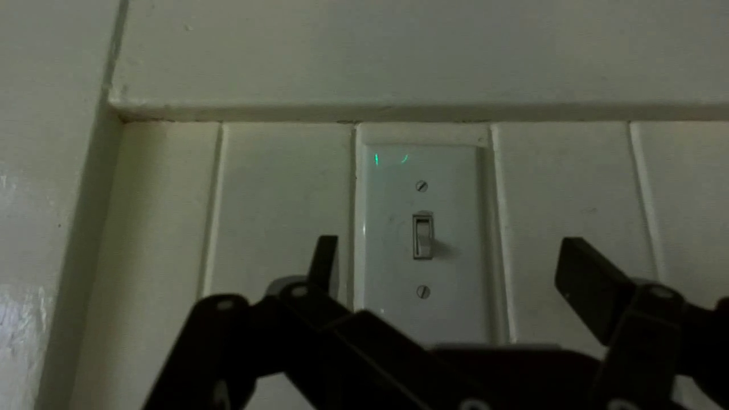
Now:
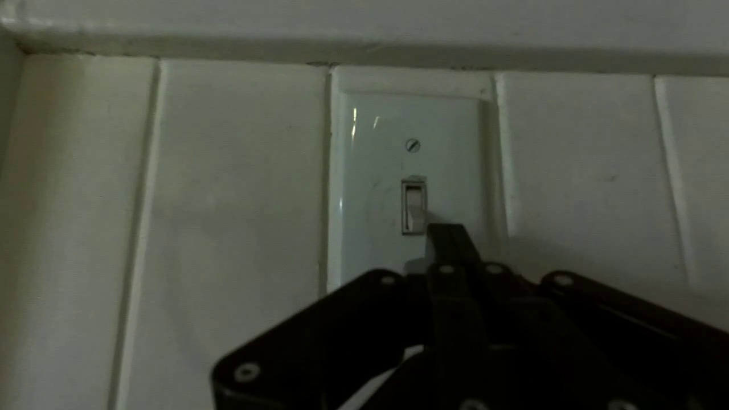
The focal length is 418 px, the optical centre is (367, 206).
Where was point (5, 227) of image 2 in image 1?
[109, 254]
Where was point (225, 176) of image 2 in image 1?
[272, 213]
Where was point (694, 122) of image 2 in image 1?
[666, 160]
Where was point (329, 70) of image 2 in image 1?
[354, 126]
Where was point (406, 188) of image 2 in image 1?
[417, 221]
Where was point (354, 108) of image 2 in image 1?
[374, 157]
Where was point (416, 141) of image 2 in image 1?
[424, 182]
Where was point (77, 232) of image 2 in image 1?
[162, 258]
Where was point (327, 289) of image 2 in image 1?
[353, 303]
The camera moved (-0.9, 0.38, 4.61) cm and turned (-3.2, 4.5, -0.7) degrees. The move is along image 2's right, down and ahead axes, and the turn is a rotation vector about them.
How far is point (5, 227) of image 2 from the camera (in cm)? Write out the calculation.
Same point in image 1: (109, 254)
Lens distortion: small
Corrected for the turn = (109, 254) rotated by (3.2, -4.5, 0.7) degrees = (62, 229)
Shift in x = 62 − 5 = 57 px
Pixels from centre = 62 − 367 = -305 px
Depth = (focal length × move right − pixels from centre × move ahead) ÷ shift = (418 × (-0.9) − (-305) × 4.61) ÷ 57 = (-376.2 − (-1406.05)) ÷ 57 = 1029.85 ÷ 57 = 18.1 cm
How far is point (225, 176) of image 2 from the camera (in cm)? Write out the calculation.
Same point in image 1: (272, 213)
Lens distortion: small
Corrected for the turn = (272, 213) rotated by (3.2, -4.5, 0.7) degrees = (237, 188)
Shift in x = 237 − 225 = 12 px
Pixels from centre = 237 − 367 = -130 px
Depth = (focal length × move right − pixels from centre × move ahead) ÷ shift = (418 × (-0.9) − (-130) × 4.61) ÷ 12 = (-376.2 − (-599.3)) ÷ 12 = 223.1 ÷ 12 = 18.6 cm
